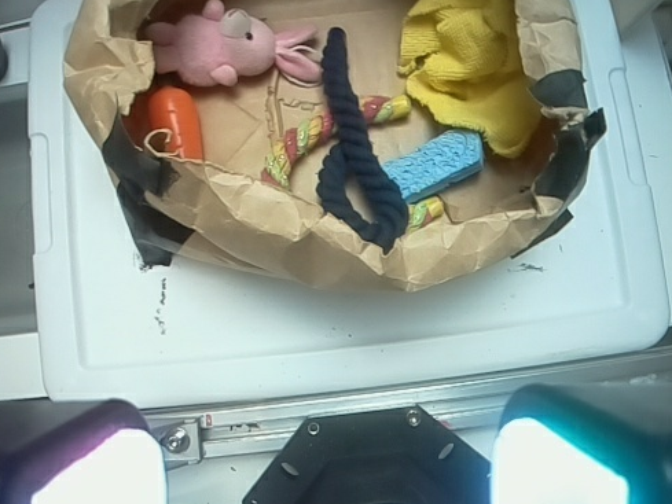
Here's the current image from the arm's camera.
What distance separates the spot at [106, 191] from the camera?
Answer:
The camera is separated from the spot at [106, 191] by 31.2 cm.
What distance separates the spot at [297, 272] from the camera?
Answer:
The camera is separated from the spot at [297, 272] by 20.5 cm.
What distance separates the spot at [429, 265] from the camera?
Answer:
The camera is separated from the spot at [429, 265] by 19.5 cm.
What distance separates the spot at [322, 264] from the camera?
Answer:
The camera is separated from the spot at [322, 264] by 19.8 cm.
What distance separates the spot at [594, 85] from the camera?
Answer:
The camera is separated from the spot at [594, 85] by 32.4 cm.
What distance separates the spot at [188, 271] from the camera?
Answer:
The camera is separated from the spot at [188, 271] by 30.5 cm.
